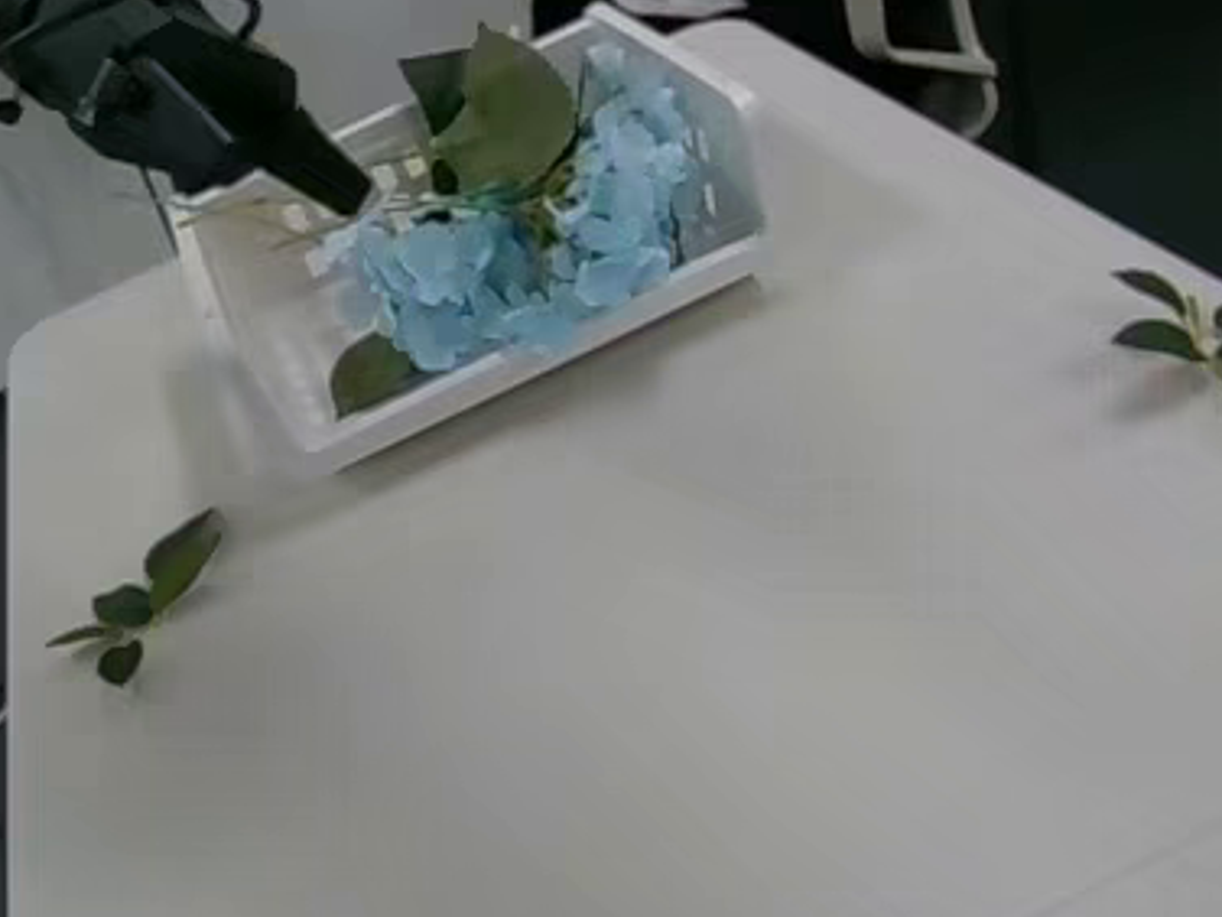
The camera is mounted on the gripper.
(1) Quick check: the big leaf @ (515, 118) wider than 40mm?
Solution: yes
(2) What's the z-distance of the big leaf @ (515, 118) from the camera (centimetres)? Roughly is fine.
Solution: 87
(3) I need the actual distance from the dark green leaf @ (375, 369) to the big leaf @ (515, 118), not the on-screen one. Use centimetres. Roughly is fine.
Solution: 20
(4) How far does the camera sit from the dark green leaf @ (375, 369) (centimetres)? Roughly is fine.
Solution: 88
